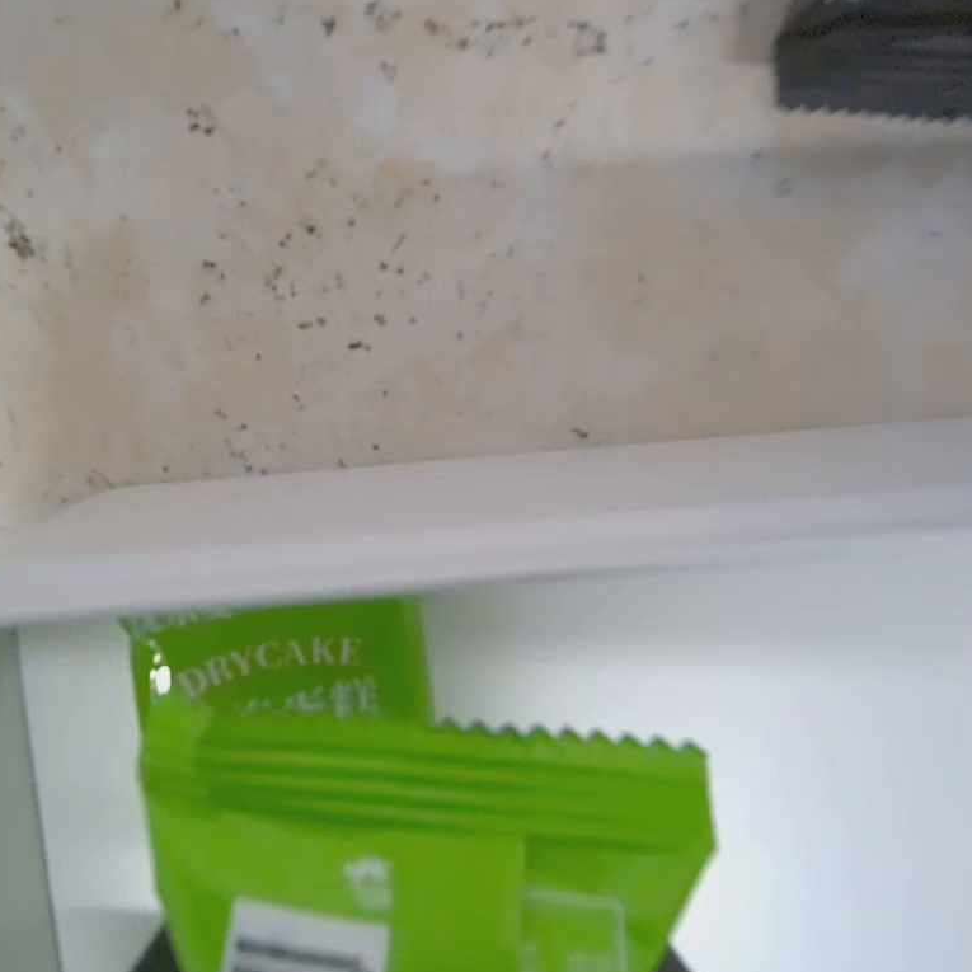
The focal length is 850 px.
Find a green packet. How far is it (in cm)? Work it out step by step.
Pixel: (425, 891)
Edge pixels: (172, 940), (666, 940)
Span in the image = 666 - 172 = 494 px
Real span ≈ 3.9 cm
Depth = focal length · real span / span in the image = 850 · 3.9 / 494 = 6.7 cm
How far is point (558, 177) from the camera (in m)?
0.107
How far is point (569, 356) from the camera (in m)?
0.109
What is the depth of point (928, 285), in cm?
10.4
